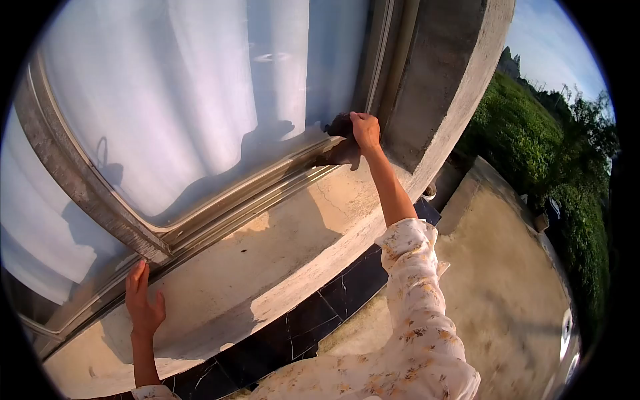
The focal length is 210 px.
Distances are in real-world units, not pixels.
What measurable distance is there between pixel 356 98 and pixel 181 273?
0.730 m

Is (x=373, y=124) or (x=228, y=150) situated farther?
(x=228, y=150)

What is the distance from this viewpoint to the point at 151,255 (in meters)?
0.312

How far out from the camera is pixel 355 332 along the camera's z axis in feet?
3.907

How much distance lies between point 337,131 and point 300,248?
275mm

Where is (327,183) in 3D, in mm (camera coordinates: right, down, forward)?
(41, -49, 532)

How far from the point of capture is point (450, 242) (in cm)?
154.9

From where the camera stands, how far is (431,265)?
0.952ft

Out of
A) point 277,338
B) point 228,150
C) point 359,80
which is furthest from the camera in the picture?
point 277,338

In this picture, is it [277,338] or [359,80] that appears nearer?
[359,80]

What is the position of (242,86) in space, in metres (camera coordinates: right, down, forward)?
(-0.175, -0.295, 0.445)

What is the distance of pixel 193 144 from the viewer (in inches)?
16.15

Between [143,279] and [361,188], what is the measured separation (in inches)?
22.20

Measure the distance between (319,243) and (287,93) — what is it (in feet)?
1.279

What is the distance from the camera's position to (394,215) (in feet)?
1.177

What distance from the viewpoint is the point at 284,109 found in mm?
524

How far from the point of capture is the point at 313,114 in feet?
2.108

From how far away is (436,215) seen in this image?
1.577m

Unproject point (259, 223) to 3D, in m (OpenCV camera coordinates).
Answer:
(-0.120, 0.048, 0.463)

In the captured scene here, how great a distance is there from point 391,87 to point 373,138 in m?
0.231

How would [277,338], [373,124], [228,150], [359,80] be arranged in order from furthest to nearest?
[277,338]
[359,80]
[228,150]
[373,124]

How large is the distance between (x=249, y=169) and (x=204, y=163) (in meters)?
0.200
